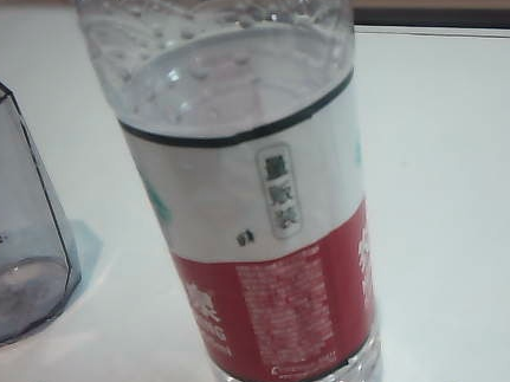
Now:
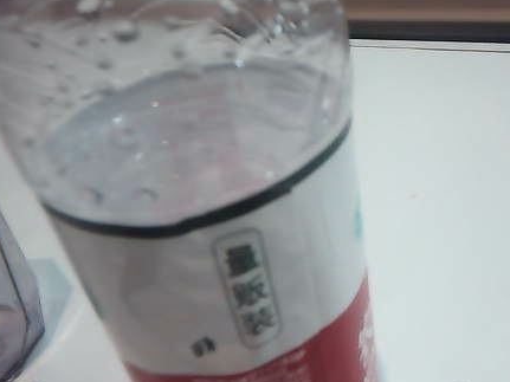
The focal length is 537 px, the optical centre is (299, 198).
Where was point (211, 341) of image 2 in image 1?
[251, 233]
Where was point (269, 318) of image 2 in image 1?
[294, 216]
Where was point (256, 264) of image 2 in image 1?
[285, 171]
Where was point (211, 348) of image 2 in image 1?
[251, 239]
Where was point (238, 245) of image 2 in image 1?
[274, 155]
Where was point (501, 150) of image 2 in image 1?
[484, 123]
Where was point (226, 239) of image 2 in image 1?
[266, 150]
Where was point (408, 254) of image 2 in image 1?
[400, 211]
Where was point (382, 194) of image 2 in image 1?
[378, 162]
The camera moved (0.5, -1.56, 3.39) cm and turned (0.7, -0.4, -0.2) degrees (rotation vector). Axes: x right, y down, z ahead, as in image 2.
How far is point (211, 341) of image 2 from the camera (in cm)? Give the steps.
Match in image 1: (251, 233)
Lens distortion: small
With the camera's turn undone = (251, 233) rotated by (-0.7, 0.4, 0.2) degrees = (255, 239)
Shift in y = 239 - 341 = -102 px
Pixels from centre = 239 - 198 = 41 px
Depth = (focal length × move down - pixels from centre × move ahead) / shift = (537 × (-1.56) - 41 × 3.39) / (-102) = (-837.72 - 138.99) / (-102) = -976.71 / (-102) = 9.6 cm
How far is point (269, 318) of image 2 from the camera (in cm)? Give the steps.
Match in image 1: (294, 216)
Lens distortion: small
With the camera's turn undone = (294, 216) rotated by (-0.7, 0.4, 0.2) degrees = (298, 223)
Shift in y = 223 - 318 = -95 px
Pixels from centre = 223 - 198 = 25 px
Depth = (focal length × move down - pixels from centre × move ahead) / shift = (537 × (-1.56) - 25 × 3.39) / (-95) = (-837.72 - 84.75) / (-95) = -922.47 / (-95) = 9.7 cm
